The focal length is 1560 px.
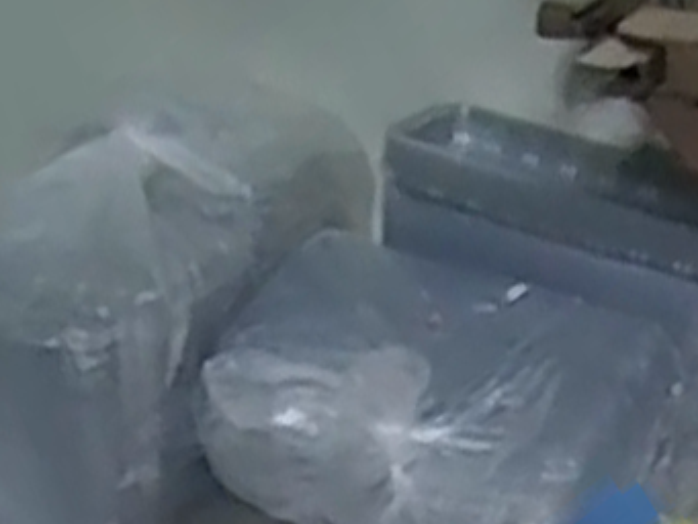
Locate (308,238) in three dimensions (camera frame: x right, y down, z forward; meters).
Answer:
(-0.025, -0.014, 0.937)

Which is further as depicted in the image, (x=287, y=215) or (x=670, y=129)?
(x=287, y=215)

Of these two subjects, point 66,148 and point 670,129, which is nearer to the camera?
point 670,129

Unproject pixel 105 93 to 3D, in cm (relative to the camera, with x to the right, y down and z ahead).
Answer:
(-18.1, -12.5, 115.8)

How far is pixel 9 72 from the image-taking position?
1186mm

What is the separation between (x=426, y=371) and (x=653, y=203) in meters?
0.204

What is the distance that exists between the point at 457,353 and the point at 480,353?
0.012m

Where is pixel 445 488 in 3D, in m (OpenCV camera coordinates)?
(0.049, 0.115, 0.790)

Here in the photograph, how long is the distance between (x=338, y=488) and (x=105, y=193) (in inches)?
8.98

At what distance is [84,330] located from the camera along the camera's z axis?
2.771 ft

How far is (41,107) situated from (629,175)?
0.491 meters

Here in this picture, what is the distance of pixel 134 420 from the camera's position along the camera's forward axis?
2.890ft

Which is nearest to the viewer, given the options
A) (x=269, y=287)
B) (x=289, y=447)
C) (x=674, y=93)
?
(x=674, y=93)

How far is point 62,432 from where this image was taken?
2.928ft

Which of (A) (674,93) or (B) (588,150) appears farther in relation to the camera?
(B) (588,150)

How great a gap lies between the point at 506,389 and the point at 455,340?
5.1 cm

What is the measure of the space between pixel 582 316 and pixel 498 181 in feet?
0.421

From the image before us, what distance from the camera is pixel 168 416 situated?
881mm

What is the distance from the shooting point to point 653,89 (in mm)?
749

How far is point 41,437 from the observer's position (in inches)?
35.37

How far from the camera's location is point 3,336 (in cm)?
87.3

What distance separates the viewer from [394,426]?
0.792 metres

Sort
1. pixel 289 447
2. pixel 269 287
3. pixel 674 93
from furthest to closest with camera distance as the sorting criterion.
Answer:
pixel 269 287 → pixel 289 447 → pixel 674 93
